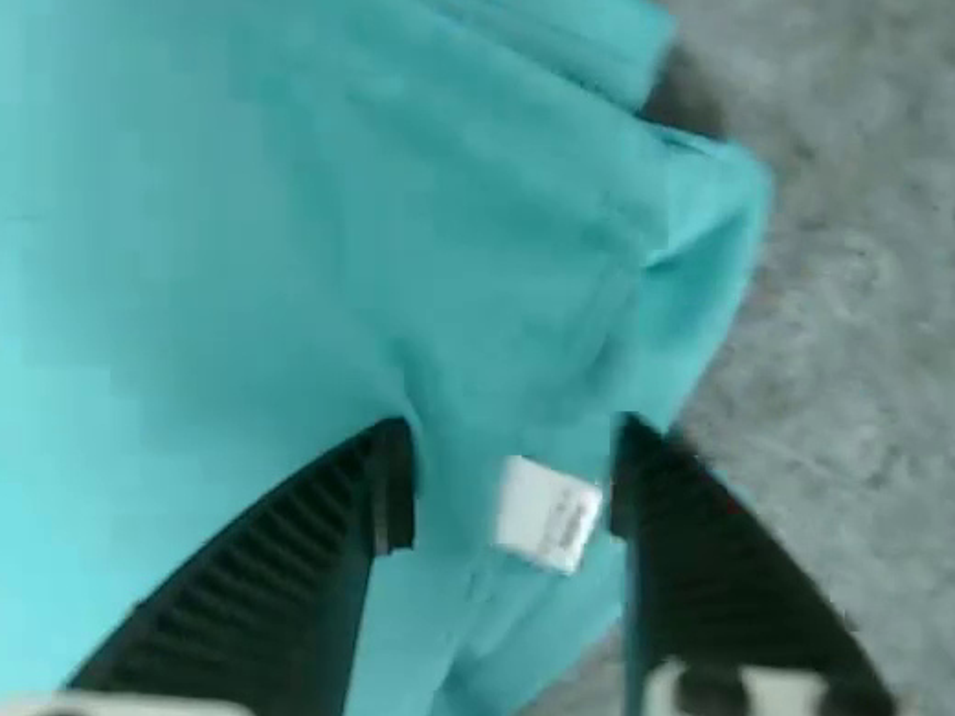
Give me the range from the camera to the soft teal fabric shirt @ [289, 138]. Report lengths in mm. 127mm
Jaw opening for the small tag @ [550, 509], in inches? 0.6in
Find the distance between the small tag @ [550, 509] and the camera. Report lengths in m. 0.134m
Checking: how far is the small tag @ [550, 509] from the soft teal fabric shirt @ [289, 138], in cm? 7.1cm
